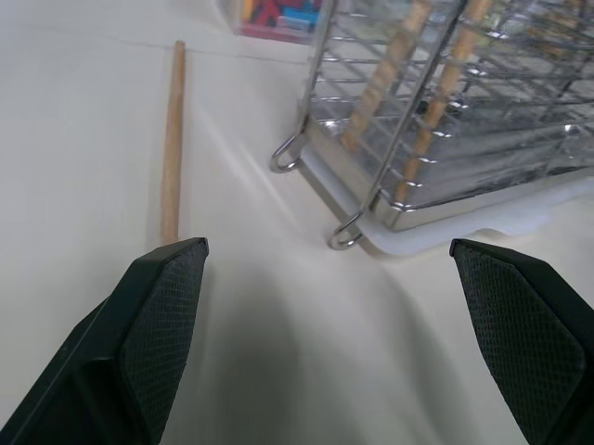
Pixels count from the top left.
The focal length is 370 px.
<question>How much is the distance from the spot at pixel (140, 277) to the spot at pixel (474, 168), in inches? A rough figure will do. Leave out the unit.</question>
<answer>5</answer>
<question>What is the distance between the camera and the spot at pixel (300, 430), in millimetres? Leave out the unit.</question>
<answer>98</answer>
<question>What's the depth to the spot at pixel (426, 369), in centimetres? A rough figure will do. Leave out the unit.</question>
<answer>12</answer>
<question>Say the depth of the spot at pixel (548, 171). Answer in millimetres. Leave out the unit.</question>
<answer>186</answer>
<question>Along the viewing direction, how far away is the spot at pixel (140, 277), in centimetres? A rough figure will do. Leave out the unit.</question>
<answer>7</answer>
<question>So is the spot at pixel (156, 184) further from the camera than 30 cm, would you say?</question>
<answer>nope</answer>
